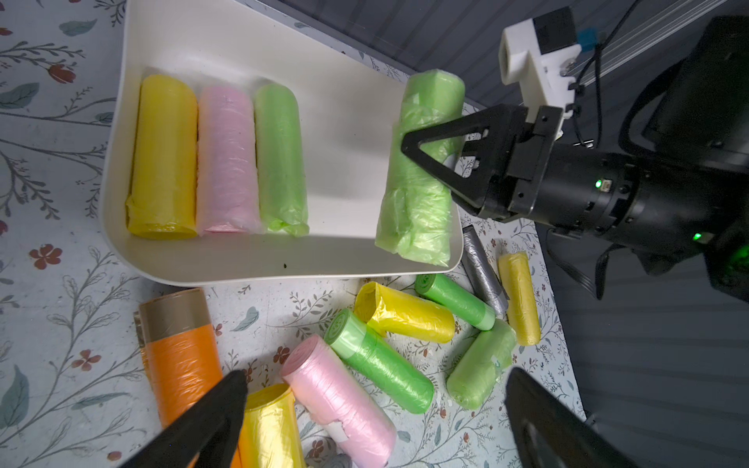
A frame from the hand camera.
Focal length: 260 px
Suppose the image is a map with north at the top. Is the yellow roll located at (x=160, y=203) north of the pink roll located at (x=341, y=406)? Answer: Yes
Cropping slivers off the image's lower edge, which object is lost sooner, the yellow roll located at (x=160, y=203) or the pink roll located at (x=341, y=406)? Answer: The pink roll
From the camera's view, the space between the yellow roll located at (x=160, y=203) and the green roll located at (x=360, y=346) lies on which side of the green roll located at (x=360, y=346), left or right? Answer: Left
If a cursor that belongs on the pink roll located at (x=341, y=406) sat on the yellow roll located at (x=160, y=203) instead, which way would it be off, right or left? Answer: Left
